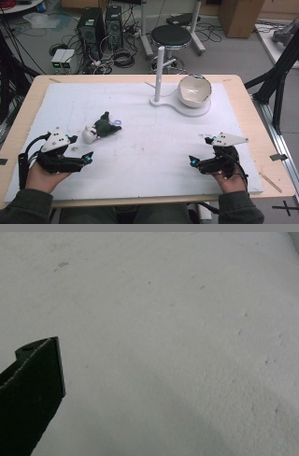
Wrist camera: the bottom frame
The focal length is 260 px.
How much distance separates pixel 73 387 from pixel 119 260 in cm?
13.1

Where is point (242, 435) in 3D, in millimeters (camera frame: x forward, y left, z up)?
(141, -50, -49)

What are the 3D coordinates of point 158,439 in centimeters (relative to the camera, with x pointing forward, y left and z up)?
(14.1, -0.5, -5.1)

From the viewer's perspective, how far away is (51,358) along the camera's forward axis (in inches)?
3.46

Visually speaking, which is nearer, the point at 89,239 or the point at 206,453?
the point at 206,453

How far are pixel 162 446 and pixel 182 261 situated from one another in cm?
16.2

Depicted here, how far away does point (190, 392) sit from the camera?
157 mm

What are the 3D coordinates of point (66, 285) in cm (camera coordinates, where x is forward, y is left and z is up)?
(21.9, 7.0, 4.9)

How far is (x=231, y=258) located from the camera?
9.35 inches

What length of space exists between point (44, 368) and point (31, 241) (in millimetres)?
229

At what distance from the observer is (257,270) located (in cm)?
22.6

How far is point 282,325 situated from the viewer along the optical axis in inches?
7.37

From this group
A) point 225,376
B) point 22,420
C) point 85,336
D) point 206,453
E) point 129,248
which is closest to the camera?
point 22,420

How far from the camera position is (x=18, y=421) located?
6.9 centimetres

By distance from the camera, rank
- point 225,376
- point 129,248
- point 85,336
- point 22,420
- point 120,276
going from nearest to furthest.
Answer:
point 22,420 < point 225,376 < point 85,336 < point 120,276 < point 129,248

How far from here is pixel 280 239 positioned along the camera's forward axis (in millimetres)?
255

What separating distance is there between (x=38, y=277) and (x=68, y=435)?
0.478ft

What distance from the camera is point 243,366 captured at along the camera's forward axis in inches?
6.58

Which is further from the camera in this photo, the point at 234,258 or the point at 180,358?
the point at 234,258

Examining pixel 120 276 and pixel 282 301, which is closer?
pixel 282 301

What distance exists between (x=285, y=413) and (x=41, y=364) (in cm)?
13.3

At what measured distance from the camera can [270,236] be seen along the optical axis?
10.21 inches

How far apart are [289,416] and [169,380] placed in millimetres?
70
